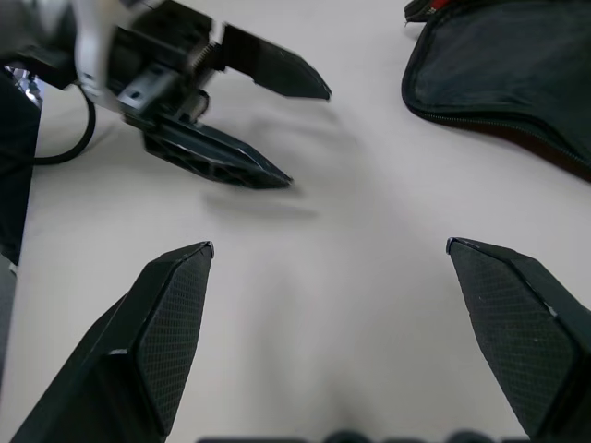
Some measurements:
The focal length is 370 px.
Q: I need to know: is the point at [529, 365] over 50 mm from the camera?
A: Yes
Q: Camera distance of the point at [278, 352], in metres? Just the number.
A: 0.149
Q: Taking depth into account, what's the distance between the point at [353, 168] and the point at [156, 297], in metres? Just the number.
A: 0.175
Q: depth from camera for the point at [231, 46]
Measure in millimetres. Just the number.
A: 224
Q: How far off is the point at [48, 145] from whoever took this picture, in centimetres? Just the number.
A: 24.4
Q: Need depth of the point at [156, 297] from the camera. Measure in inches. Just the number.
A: 2.7
